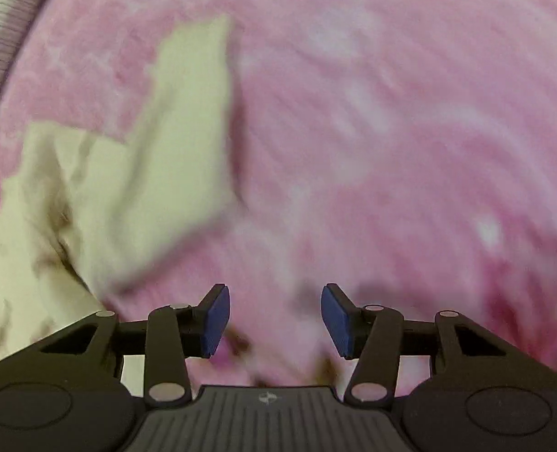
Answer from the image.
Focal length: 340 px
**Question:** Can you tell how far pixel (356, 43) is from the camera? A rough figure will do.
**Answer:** about 20 cm

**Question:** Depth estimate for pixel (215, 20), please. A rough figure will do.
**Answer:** about 26 cm

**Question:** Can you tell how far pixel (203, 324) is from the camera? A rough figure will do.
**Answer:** about 10 cm

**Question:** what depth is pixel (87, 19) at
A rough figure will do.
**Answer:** about 38 cm

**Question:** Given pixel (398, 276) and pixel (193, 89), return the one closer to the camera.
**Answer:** pixel (398, 276)

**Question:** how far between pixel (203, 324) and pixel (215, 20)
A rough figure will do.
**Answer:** about 27 cm

